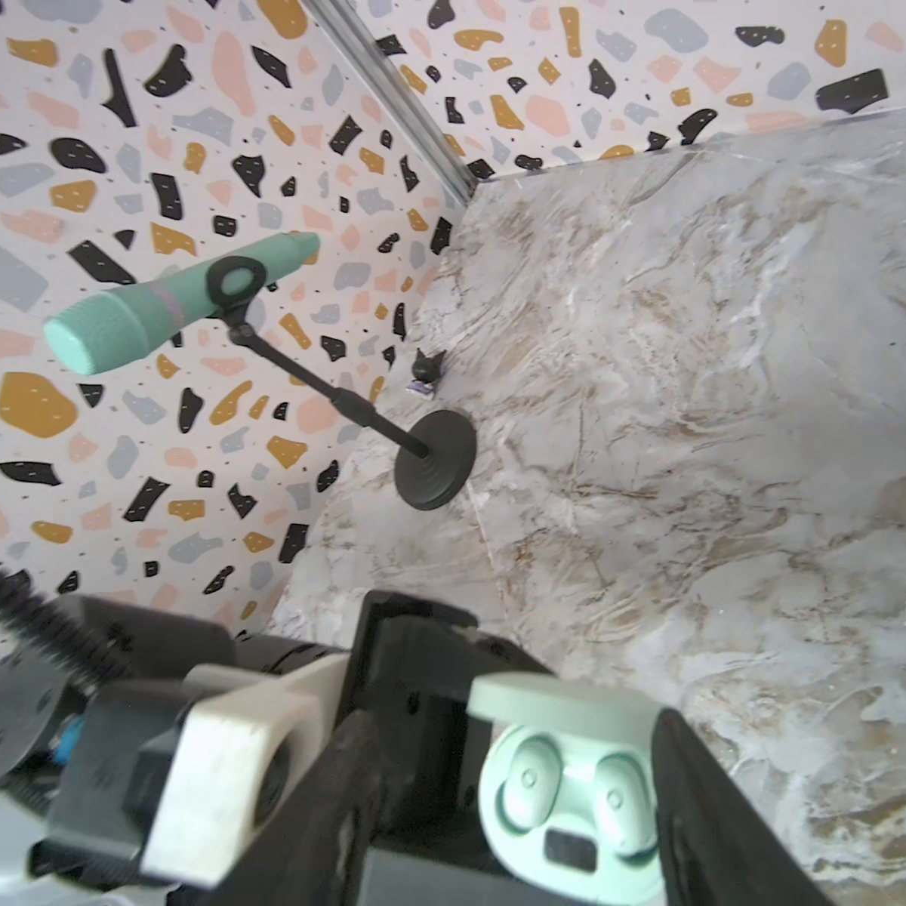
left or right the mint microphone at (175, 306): left
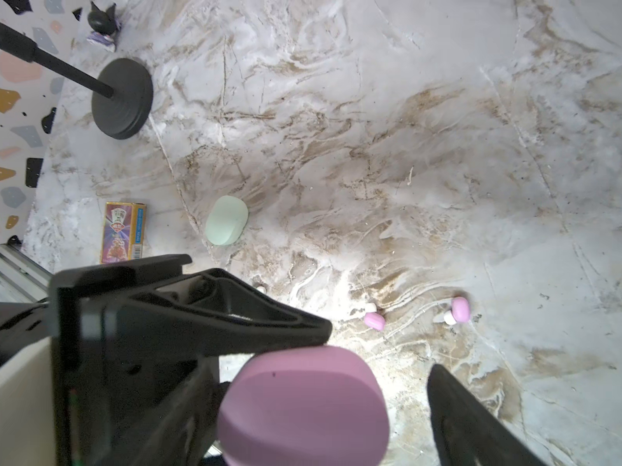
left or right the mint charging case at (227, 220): left
